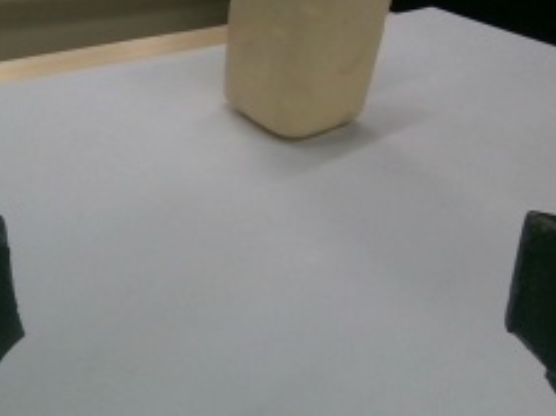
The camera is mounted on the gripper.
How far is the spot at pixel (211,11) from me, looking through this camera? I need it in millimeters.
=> The distance between the lens and the spot at pixel (211,11) is 1855 mm.
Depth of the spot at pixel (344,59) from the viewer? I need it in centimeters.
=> The depth of the spot at pixel (344,59) is 33.4 cm.
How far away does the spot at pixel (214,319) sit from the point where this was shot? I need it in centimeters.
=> The estimated depth of the spot at pixel (214,319) from the camera is 22.3 cm.
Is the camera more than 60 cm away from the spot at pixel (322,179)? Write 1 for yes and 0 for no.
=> 0
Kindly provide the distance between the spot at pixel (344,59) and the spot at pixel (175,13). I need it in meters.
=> A straight line from the spot at pixel (344,59) to the spot at pixel (175,13) would be 1.561 m long.
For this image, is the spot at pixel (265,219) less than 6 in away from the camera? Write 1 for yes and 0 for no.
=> 0
